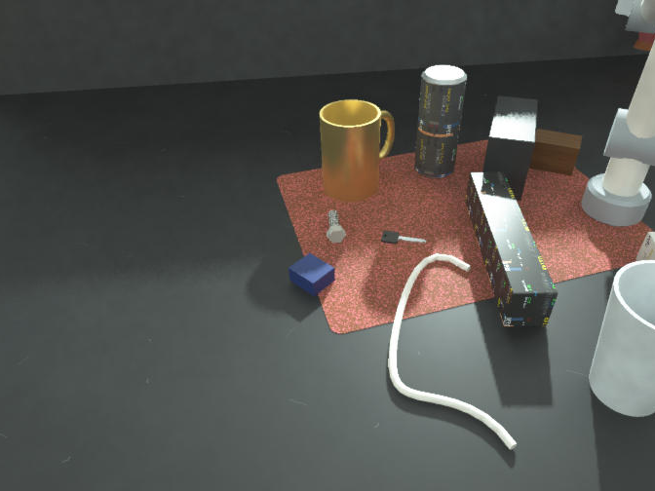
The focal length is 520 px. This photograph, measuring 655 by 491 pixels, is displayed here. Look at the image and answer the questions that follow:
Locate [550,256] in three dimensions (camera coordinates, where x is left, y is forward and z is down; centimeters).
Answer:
(-24.1, 55.1, 1.2)

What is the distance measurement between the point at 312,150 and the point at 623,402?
1.653ft

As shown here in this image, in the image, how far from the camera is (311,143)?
2.501 feet

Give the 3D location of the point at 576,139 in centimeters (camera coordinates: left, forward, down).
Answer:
(-32.4, 66.2, -13.7)

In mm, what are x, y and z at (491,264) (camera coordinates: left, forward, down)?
(-166, 517, 19)

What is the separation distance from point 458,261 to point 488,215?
0.06 m

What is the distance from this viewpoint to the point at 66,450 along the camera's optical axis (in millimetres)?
404

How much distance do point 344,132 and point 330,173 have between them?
0.06m

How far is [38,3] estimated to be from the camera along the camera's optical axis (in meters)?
0.85

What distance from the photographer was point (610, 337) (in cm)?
37.8

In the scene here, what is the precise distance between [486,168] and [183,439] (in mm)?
445

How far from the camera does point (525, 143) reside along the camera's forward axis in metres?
0.58

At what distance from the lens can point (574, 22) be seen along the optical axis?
939 mm

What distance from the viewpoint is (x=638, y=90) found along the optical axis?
0.50m

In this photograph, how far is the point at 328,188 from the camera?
2.122 feet

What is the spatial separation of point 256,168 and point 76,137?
1.005ft

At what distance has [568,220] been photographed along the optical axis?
0.60 metres

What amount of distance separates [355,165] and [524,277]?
240mm
